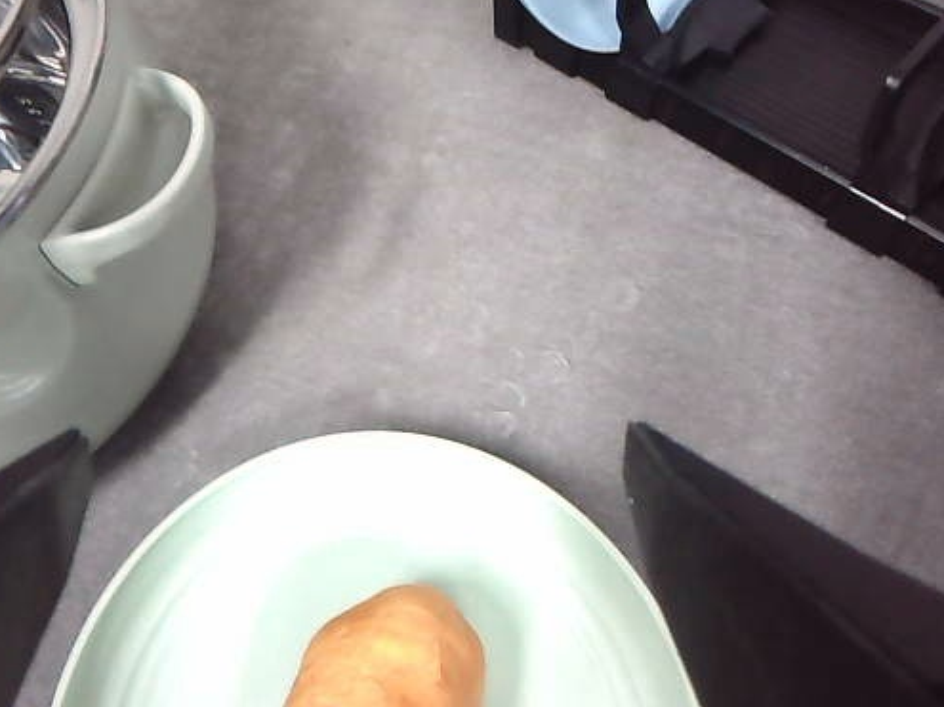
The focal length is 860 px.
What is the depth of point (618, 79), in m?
0.388
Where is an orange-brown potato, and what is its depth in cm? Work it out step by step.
Location: (403, 650)
Edge pixels: (307, 646), (481, 646)
Span in the image = 481 − 307 = 174 px
True span ≈ 5.1 cm
Depth = focal length × true span / span in the image = 860 × 5.1 / 174 = 25.2 cm
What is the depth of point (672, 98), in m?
0.372
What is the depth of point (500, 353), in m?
0.342
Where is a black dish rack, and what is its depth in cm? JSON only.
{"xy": [801, 69], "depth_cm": 38.4}
